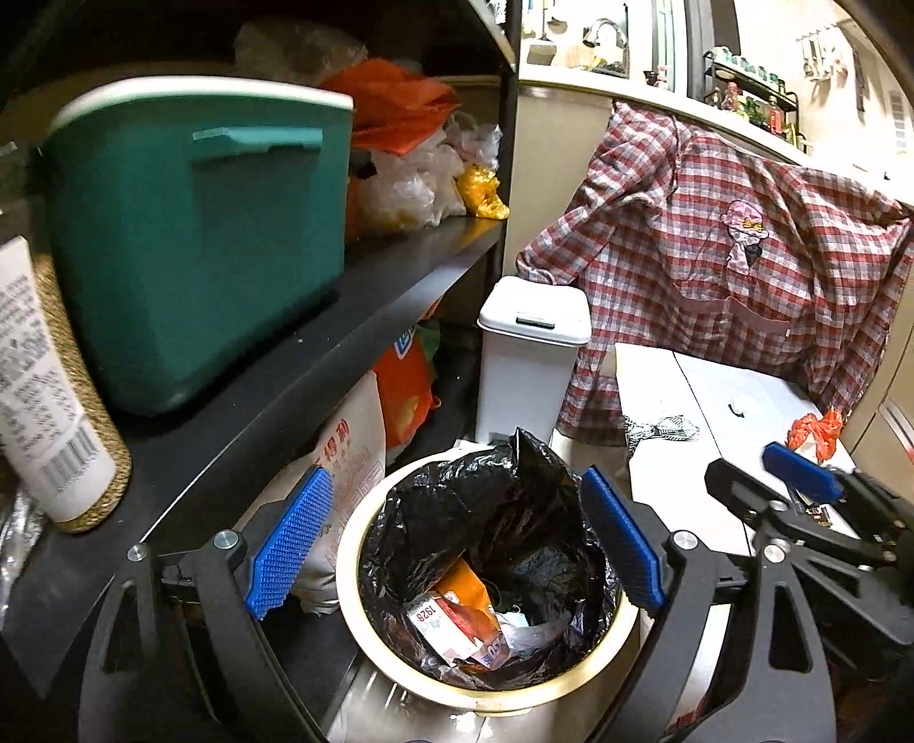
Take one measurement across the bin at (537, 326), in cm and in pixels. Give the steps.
True span: about 16.4 cm
Opposite edges: (482, 359), (574, 361)
Span in the image = sqrt((574 - 482)^2 + (361 - 359)^2) = 92 px
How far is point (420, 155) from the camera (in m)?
0.474
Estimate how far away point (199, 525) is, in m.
0.113
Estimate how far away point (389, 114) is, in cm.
28.9
